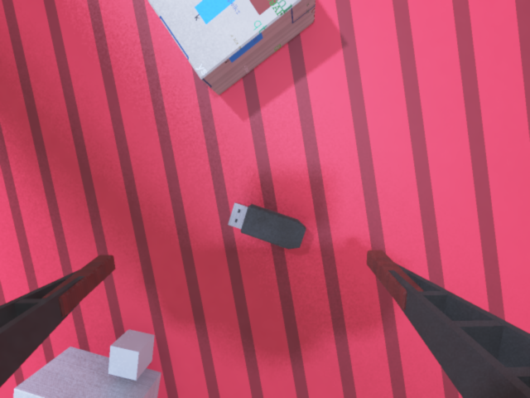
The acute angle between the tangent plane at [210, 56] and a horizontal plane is 0°.
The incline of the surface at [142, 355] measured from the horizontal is 89°.
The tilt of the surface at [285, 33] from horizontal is 90°.
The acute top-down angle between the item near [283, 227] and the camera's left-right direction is 18°.
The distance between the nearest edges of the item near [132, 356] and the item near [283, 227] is 0.095 m.
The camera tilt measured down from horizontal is 81°.
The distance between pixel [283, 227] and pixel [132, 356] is 0.123 m.
